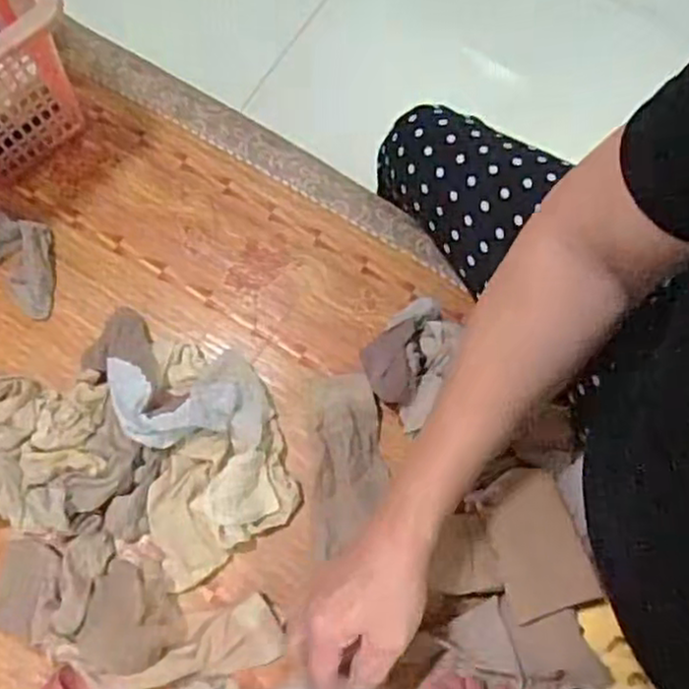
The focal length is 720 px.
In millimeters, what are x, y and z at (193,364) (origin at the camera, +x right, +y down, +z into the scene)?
(-127, 17, 602)

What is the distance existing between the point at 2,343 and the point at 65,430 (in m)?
0.11

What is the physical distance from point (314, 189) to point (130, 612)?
0.39 metres

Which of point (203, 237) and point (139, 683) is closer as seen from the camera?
point (139, 683)

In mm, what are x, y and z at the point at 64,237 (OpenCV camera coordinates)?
(-251, -96, 641)

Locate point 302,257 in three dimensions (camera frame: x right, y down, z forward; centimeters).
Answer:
(-3.7, -7.8, 64.0)

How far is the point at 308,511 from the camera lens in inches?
22.31

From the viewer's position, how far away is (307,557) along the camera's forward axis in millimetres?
560

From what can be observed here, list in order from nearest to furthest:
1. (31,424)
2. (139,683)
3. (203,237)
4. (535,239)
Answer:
1. (535,239)
2. (139,683)
3. (31,424)
4. (203,237)

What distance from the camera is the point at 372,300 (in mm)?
631

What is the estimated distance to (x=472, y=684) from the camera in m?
0.49

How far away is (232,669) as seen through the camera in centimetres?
52.9

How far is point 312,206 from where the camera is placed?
65.8 centimetres

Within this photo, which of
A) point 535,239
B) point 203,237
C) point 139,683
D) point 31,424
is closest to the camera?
point 535,239

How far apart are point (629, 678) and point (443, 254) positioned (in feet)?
1.18

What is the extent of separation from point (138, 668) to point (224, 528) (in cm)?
11.6

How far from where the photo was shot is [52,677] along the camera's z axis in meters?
0.54

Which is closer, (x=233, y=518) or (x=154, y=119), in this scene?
(x=233, y=518)

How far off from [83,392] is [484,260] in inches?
13.51

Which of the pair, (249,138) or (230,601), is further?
(249,138)

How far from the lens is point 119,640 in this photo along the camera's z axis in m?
0.53

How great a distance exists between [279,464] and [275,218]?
228mm

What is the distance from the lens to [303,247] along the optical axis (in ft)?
2.11
